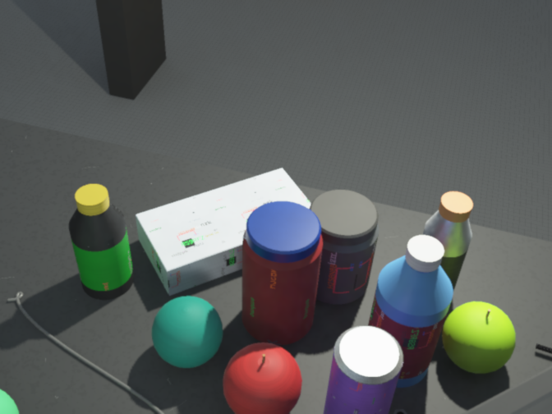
Point (130, 246) vs the jar seen at (280, 271): how much deeper into the scene is the first?
(a) 94mm
(b) 172mm
-> (b)
Point (29, 170) vs point (299, 315): how much deeper into the scene is the first?
(a) 129mm
(b) 206mm
-> (b)
distance camera the bottle seen at (413, 305)
(a) 582mm
(b) 1211mm
-> (a)
what is distance between the bottle seen at (413, 305) and point (130, 246)
(a) 343mm
(b) 187mm
-> (a)
How much distance separates the camera from point (167, 317)?
(a) 310mm
(b) 1291mm
(c) 632mm
-> (c)
